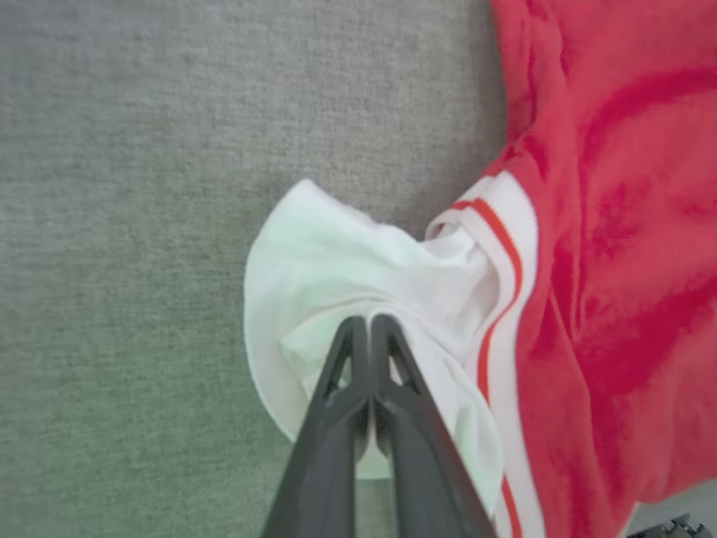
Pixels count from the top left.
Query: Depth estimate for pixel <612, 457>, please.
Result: 14.5 cm
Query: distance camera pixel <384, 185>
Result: 13.4 cm
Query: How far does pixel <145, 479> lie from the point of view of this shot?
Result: 12.4 cm
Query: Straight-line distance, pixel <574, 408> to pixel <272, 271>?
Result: 10.5 cm
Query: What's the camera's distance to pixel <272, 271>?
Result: 11.9 cm
